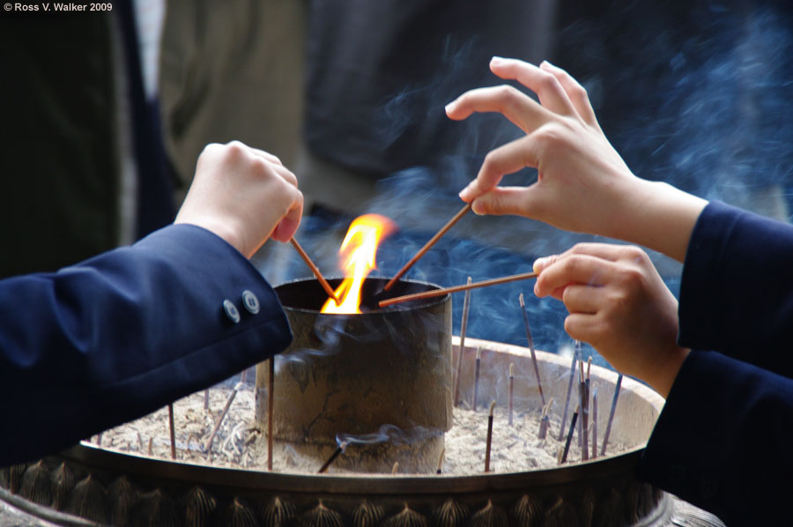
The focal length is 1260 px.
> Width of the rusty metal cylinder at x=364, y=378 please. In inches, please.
6.0 inches, roughly.
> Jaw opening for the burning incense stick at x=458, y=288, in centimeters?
It measures about 0.3 centimeters.
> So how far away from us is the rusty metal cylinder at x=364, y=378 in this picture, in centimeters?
I'd estimate 98.5 centimeters.
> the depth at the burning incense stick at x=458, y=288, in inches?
Somewhere near 40.3 inches.
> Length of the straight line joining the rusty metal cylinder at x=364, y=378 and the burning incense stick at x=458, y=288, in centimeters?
Straight line: 11.0 centimeters.
